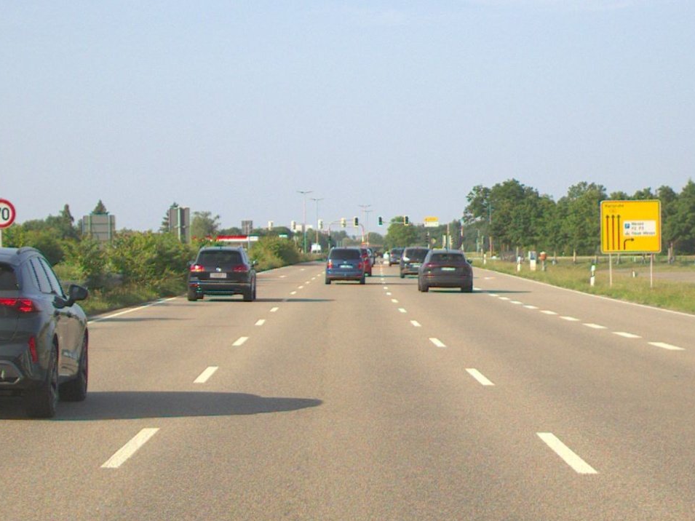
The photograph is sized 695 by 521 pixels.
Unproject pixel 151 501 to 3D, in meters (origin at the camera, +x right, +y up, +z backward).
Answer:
(-1.21, -1.48, -15.43)

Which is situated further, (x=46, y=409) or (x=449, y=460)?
(x=46, y=409)

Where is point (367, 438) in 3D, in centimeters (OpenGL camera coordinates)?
(17, -146, -2060)

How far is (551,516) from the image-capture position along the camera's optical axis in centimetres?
1469

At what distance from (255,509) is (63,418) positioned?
798cm

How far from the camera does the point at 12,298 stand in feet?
70.5

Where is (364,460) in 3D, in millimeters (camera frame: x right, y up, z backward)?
(124, -1479, -18568)

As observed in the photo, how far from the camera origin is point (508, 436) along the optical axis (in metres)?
21.1

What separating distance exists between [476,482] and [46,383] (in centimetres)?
582

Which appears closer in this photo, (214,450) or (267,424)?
(214,450)

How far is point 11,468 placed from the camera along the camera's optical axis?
17648mm

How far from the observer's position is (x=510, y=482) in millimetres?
16886

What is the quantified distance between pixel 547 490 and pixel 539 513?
165cm

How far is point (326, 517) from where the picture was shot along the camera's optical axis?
575 inches

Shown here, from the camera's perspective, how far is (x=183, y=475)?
1727 centimetres

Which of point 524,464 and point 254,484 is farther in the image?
point 524,464

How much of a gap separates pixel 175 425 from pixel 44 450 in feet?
9.06

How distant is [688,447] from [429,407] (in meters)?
5.34

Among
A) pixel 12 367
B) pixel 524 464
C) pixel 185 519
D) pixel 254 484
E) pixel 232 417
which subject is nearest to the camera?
pixel 185 519

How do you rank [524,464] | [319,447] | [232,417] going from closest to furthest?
1. [524,464]
2. [319,447]
3. [232,417]

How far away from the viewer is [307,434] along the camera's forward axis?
21.1 metres

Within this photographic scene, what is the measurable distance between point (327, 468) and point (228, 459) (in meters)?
1.08

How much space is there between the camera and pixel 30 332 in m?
21.5
